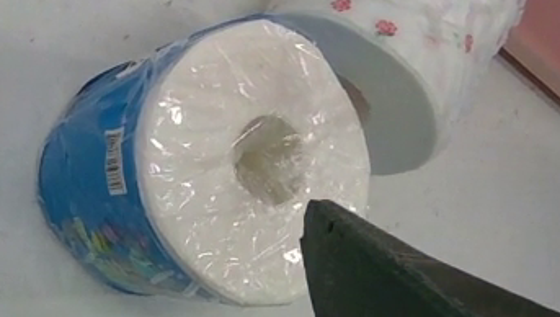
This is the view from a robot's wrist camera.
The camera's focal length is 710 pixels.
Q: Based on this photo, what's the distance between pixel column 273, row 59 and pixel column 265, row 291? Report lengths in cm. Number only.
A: 8.9
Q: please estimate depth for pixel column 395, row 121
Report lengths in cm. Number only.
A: 36.0
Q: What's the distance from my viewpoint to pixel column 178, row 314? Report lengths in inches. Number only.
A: 14.3
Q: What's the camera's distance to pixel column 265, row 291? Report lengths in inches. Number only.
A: 10.7
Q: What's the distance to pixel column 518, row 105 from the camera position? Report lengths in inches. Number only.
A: 22.2
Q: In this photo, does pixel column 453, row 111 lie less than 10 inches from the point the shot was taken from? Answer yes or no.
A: No
